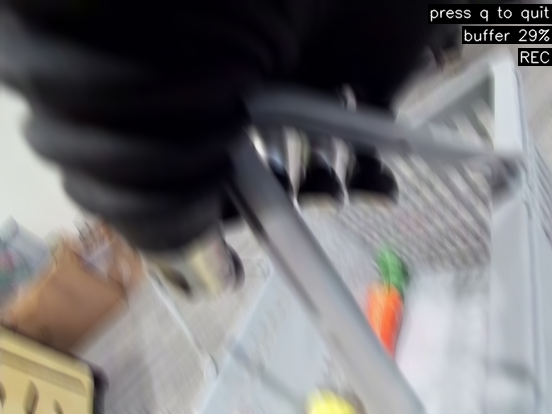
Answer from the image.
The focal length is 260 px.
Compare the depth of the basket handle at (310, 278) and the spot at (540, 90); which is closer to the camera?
The basket handle at (310, 278).

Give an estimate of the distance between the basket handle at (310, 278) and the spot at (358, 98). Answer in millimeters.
About 61 millimeters.

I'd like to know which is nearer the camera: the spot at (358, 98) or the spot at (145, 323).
The spot at (358, 98).

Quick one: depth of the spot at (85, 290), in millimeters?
About 1288 millimeters.

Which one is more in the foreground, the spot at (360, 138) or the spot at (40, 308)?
The spot at (360, 138).

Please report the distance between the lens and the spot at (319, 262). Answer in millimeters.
About 74 millimeters.

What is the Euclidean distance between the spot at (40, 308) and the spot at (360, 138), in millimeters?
About 1633 millimeters.

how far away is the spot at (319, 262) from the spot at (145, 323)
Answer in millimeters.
About 1377 millimeters.

